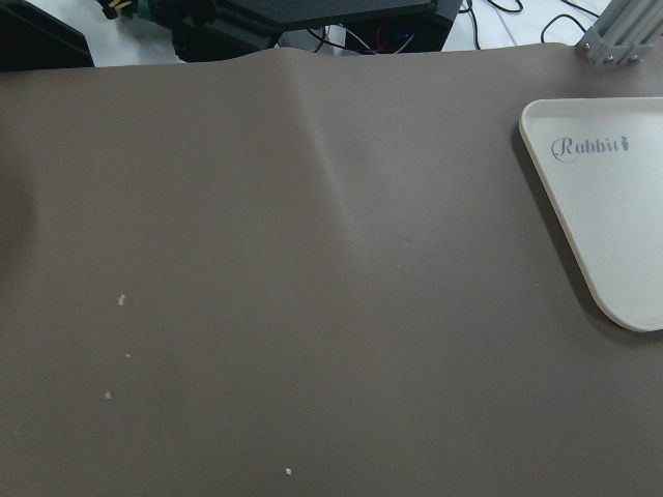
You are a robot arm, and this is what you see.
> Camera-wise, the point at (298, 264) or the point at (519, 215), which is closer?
the point at (298, 264)
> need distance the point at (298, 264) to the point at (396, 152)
5.3 inches
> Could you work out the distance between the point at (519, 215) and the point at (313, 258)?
7.0 inches
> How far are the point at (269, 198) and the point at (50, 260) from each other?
6.0 inches
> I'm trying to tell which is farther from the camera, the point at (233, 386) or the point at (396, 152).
the point at (396, 152)
